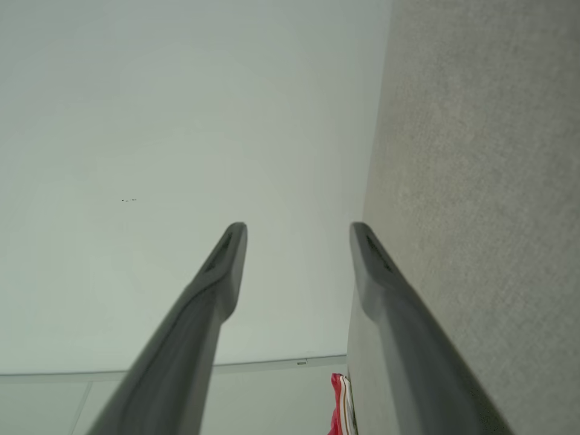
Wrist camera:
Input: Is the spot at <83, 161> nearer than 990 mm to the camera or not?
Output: yes
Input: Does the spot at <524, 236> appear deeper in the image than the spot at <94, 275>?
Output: no
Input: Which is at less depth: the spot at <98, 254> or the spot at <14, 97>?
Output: spot at <14, 97>
